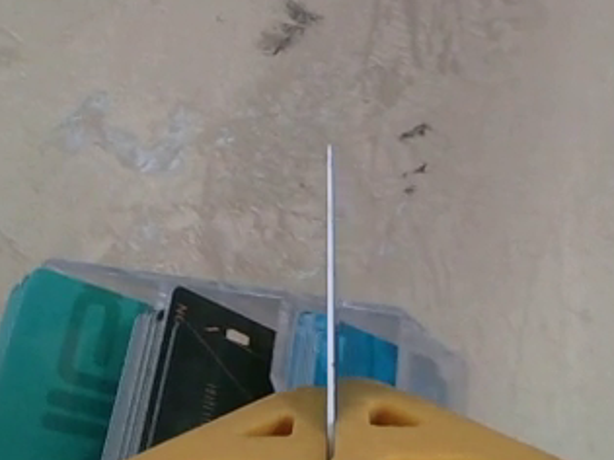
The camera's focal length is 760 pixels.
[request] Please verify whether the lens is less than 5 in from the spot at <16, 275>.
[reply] no
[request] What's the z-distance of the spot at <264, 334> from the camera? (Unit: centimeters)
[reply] 21.3 cm
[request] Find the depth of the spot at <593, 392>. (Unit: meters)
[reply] 0.241 m
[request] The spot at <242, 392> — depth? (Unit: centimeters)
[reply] 20.6 cm
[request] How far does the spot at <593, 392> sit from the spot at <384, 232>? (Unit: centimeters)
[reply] 8.5 cm
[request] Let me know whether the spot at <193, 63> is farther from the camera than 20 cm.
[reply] yes
